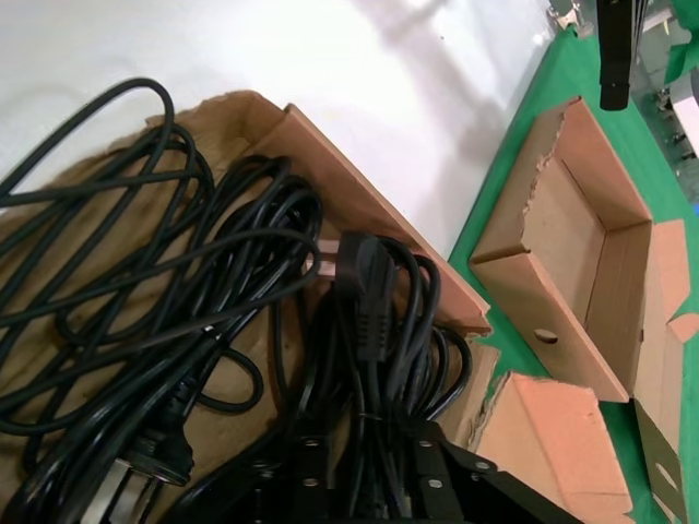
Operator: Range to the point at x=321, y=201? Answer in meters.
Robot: About 0.256 m.
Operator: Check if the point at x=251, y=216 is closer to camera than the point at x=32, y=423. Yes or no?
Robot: No.
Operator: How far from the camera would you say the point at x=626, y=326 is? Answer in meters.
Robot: Around 0.410 m.
